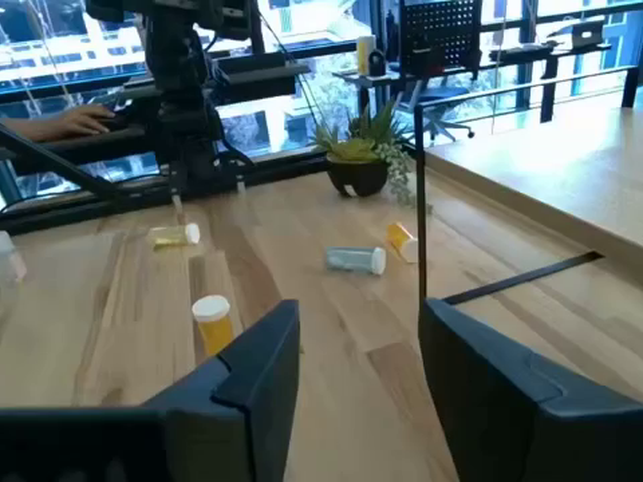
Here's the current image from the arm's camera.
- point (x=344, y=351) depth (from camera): 35.6cm
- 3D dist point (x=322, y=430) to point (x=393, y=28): 248.1cm
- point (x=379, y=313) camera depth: 39.5cm
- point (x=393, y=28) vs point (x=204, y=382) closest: point (x=204, y=382)
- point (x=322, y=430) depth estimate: 28.9cm
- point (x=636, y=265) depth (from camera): 17.9cm
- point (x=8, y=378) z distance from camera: 36.8cm
